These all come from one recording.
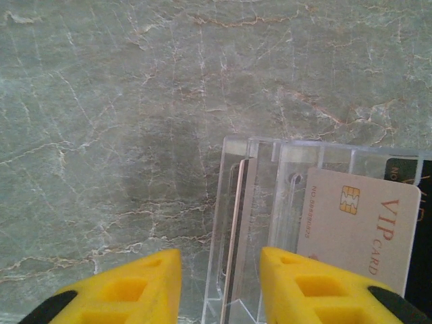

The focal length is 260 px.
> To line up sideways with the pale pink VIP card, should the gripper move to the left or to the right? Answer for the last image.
right
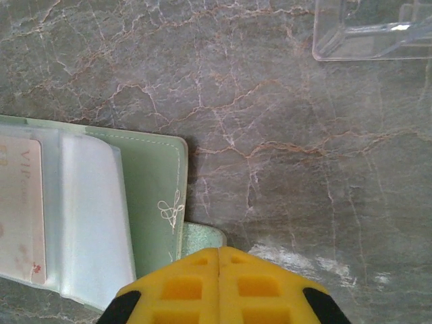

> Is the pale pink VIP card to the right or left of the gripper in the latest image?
left
